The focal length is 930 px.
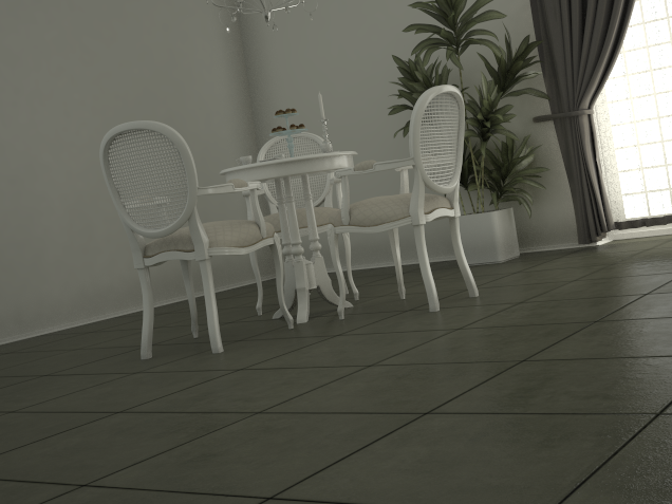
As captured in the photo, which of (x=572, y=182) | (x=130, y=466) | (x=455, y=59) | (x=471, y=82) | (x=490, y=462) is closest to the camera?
(x=490, y=462)

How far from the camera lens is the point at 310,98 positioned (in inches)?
310

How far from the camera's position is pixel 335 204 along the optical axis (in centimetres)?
785

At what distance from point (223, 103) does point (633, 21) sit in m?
3.54

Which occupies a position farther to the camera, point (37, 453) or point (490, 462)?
point (37, 453)

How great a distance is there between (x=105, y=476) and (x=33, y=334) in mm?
4259

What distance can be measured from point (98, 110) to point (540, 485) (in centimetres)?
580

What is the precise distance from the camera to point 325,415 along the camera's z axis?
2624 millimetres

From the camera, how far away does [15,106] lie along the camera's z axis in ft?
21.0

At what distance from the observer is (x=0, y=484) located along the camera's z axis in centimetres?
248

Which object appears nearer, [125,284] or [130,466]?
[130,466]

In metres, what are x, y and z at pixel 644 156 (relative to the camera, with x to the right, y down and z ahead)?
(2.09, -0.64, 6.18)

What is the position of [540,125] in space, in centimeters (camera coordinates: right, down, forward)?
(148, -92, 664)

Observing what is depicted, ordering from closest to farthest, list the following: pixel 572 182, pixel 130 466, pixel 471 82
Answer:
1. pixel 130 466
2. pixel 572 182
3. pixel 471 82

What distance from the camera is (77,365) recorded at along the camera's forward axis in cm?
457

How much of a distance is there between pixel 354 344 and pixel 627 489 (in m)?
2.19

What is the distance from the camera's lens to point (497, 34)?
22.1ft

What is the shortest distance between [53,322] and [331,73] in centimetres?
294

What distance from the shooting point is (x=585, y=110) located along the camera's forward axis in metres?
6.11

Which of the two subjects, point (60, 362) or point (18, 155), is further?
point (18, 155)

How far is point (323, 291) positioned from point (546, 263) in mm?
1576

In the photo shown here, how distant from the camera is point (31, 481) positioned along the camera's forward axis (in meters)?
2.46

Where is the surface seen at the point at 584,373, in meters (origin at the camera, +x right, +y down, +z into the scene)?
(0.69, 0.34, 2.60)
